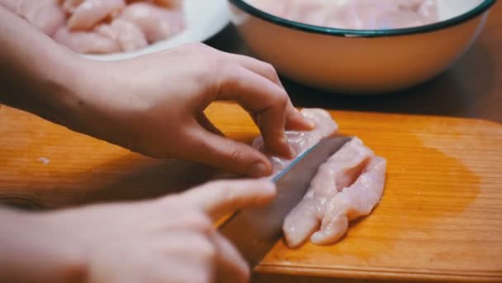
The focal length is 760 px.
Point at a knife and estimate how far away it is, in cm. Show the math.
Location: (272, 215)
Endpoints: (239, 250), (338, 136)
Size in the image = sqrt((338 - 239)^2 + (250 - 136)^2) = 151 px
True size: about 10.5 cm
Distance = focal length * true size / size in the image = 760 * 10.5 / 151 = 52.8 cm
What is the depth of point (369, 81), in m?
0.643
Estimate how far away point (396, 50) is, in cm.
61.1
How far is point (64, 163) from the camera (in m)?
0.605
